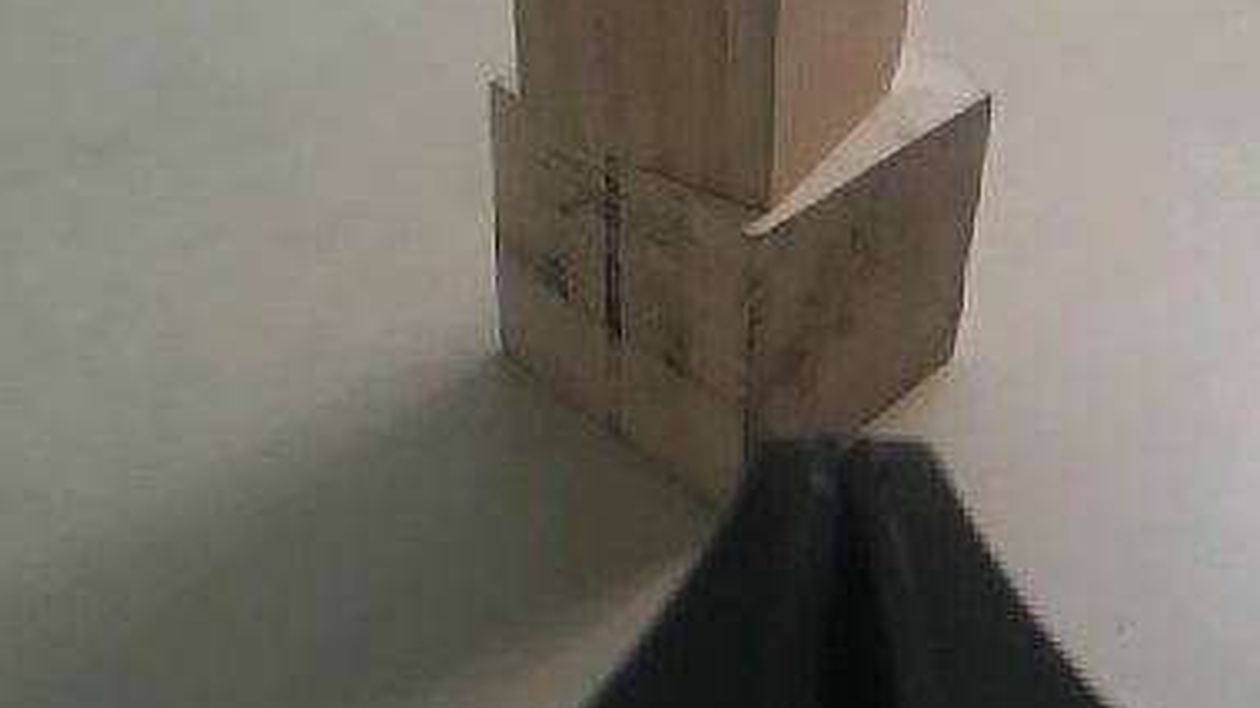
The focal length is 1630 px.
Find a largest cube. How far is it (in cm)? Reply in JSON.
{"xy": [703, 327], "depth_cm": 34.0}
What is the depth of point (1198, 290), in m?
0.439
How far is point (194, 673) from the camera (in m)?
0.321
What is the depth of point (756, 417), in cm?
34.8
